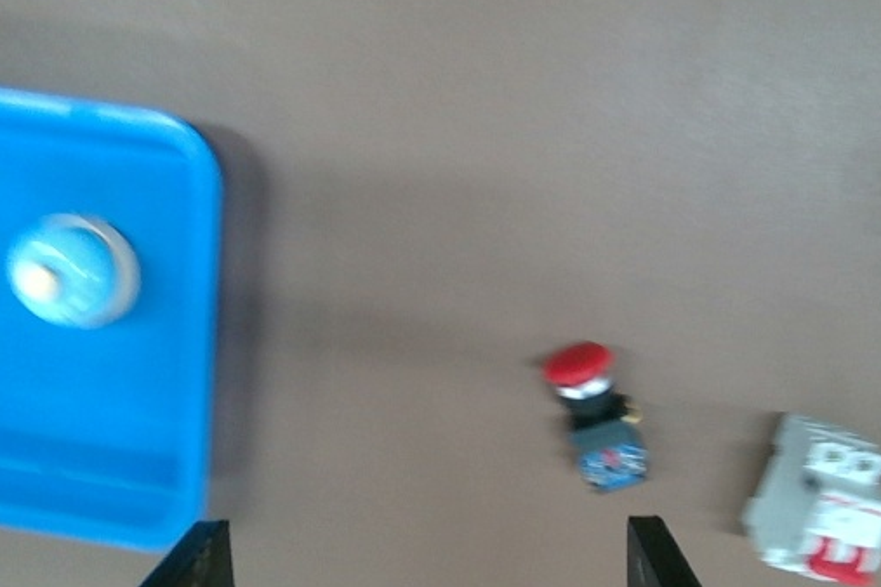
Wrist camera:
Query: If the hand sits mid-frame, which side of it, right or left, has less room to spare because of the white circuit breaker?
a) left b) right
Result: b)
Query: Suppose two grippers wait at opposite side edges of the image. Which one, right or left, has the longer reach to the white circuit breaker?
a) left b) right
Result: a)
